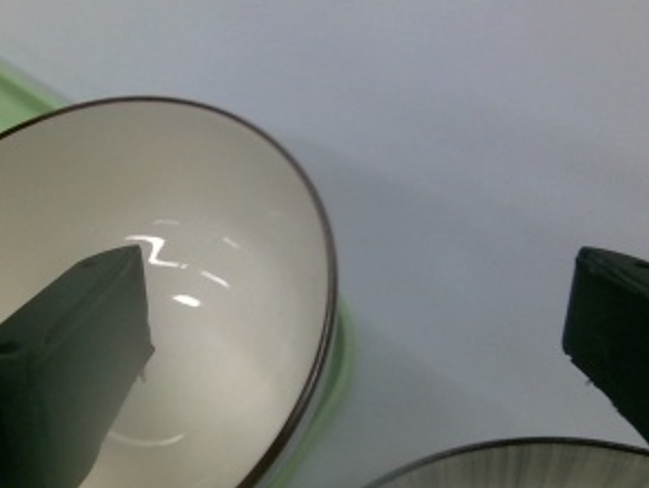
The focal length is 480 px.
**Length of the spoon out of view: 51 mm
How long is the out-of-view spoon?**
The out-of-view spoon is 51 mm long.

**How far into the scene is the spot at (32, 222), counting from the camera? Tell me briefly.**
About 14.1 centimetres from the camera.

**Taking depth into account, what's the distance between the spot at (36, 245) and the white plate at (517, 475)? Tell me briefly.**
About 14.8 centimetres apart.

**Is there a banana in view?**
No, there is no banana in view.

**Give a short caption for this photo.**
Dark-rimmed bowl between gripper fingers

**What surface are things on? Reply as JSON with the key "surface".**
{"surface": "plain white or pale grey surface"}

